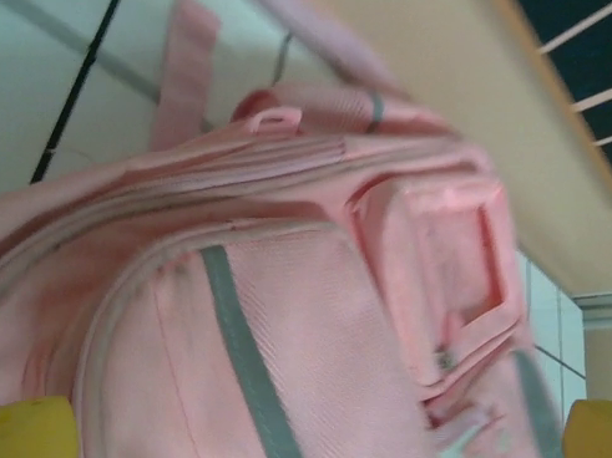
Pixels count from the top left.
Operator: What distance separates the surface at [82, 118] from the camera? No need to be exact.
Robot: 21 centimeters
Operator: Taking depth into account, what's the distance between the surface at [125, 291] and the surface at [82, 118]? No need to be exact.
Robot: 11 centimeters
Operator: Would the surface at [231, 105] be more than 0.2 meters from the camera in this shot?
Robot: yes
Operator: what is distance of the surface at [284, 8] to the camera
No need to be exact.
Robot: 32 centimeters
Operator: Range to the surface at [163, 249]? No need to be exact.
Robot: 15 centimeters
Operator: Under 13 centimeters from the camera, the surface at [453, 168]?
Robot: no
